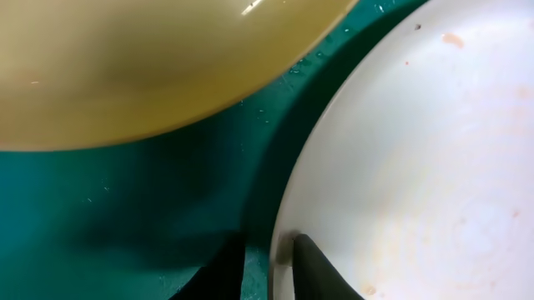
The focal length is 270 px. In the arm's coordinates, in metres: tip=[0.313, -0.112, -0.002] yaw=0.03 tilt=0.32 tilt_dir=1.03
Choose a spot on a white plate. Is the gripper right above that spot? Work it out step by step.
White plate: at (409, 197)
Where the gripper would land: (265, 243)
Offset right in the image ≈ 0.057 m
Offset up in the image ≈ 0.014 m
Image right, in the arm's axes = (cos(yaw), sin(yaw)) = (cos(0.03), sin(0.03)) = (1.000, 0.030)
Image up, in the arm's axes = (-sin(yaw), cos(yaw)) = (-0.030, 1.000)
Move = offset right × image right + offset up × image up = 0.057 × (1.000, 0.030) + 0.014 × (-0.030, 1.000) = (0.057, 0.016) m
Target = tip + move = (0.313, -0.112) + (0.057, 0.016) = (0.370, -0.096) m
Length of the move = √(0.057² + 0.016²) = 0.059 m
Lined up (within 0.02 m)? 0.059 ≥ 0.02, so no
